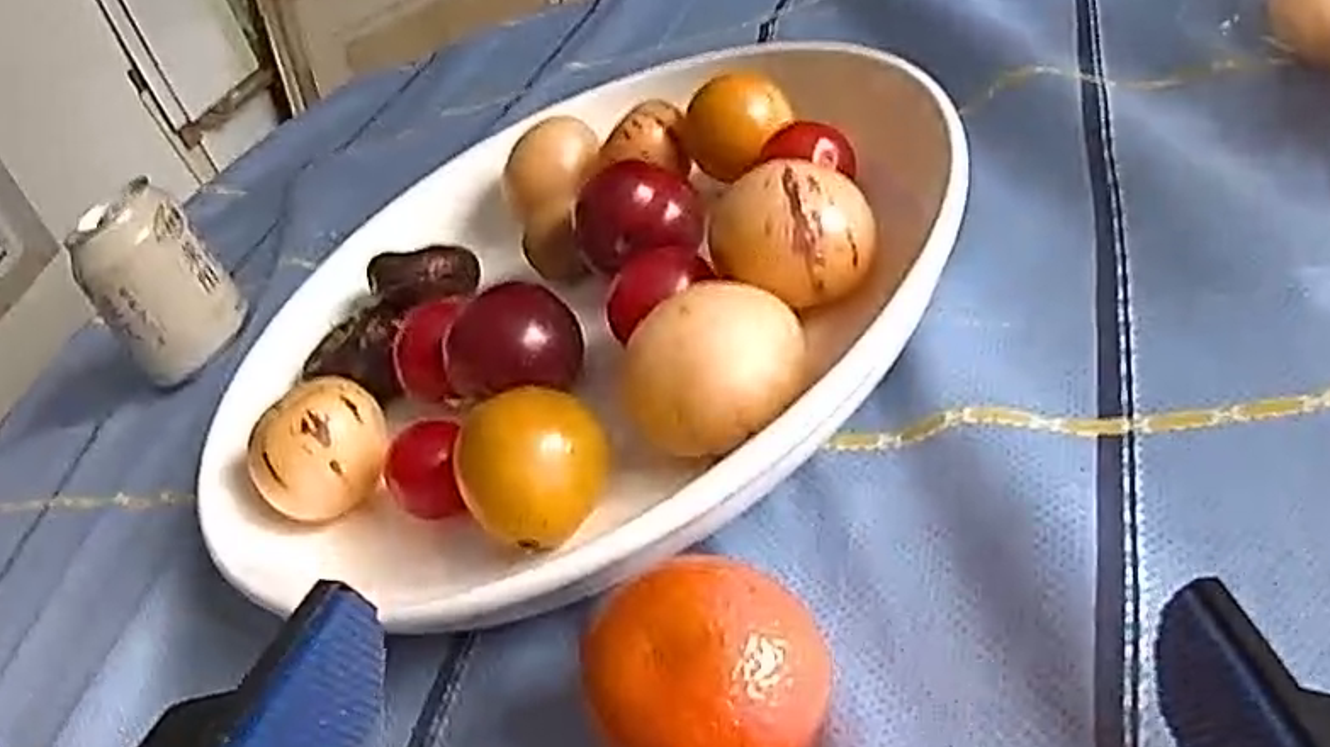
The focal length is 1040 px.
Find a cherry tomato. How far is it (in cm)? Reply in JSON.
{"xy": [418, 464], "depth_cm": 26.3}
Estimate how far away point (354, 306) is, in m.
0.374
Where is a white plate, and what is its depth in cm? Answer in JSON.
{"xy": [634, 540], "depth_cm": 20.2}
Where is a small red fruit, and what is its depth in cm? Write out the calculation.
Location: (663, 263)
Endpoints: (607, 316), (692, 252)
Span in the image = √((692 − 607)² + (316 − 252)²) = 106 px
Real span ≈ 2.9 cm
Distance from the camera = focal length × real span ÷ span in the image = 1040 × 2.9 ÷ 106 = 28.5 cm
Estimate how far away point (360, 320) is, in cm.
34.1
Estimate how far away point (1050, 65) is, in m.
0.358
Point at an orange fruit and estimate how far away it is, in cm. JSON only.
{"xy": [700, 662], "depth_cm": 17.0}
